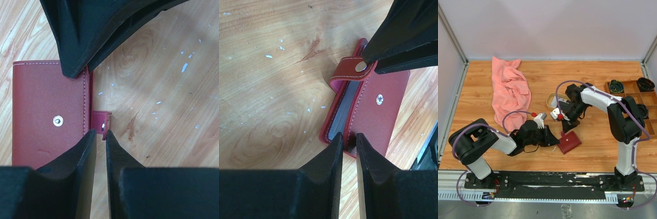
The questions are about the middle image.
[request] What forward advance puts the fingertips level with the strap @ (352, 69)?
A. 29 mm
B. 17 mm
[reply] A
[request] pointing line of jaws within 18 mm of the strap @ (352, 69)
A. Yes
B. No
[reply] B
